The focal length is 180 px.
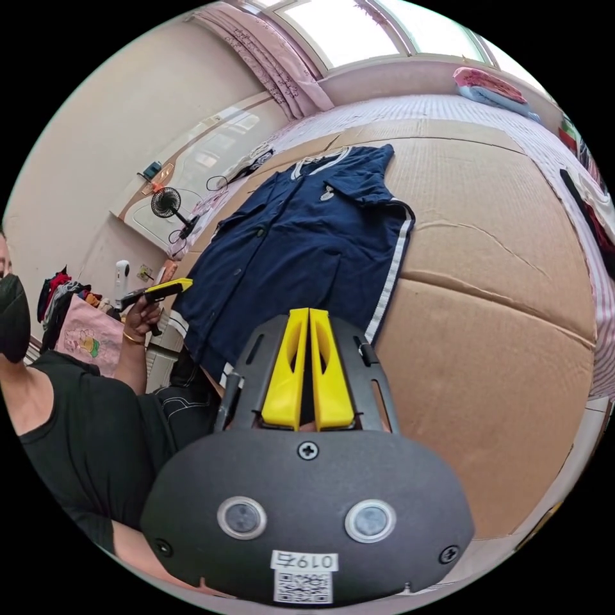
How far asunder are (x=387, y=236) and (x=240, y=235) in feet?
1.645

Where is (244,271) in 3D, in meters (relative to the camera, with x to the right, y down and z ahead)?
(-0.178, -0.111, 0.467)

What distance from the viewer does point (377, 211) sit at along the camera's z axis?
32.5 cm

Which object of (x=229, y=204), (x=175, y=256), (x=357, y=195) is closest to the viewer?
(x=357, y=195)

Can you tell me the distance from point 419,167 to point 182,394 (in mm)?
1021

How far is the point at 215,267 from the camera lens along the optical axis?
57.9cm

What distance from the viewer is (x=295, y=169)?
0.678m

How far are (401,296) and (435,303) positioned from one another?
5.4 cm

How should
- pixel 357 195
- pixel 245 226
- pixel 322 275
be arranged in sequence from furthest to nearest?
pixel 245 226
pixel 357 195
pixel 322 275

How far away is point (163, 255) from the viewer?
61.65 inches

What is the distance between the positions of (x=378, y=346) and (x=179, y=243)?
5.596 ft

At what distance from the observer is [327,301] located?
0.995 ft

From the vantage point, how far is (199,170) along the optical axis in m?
1.403

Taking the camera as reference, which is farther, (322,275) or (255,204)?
(255,204)

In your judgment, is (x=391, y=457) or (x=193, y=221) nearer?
(x=391, y=457)

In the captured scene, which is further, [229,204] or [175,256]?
[175,256]

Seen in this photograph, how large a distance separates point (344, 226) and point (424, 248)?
0.172m

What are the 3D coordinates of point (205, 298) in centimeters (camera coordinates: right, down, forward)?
(-33.2, -4.4, 52.4)

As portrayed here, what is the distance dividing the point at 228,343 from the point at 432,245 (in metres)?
0.461

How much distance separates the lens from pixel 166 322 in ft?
4.057

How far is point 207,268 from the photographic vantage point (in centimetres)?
61.4

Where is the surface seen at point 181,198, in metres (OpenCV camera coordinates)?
(-1.325, -1.173, 1.366)

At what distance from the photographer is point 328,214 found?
1.328ft
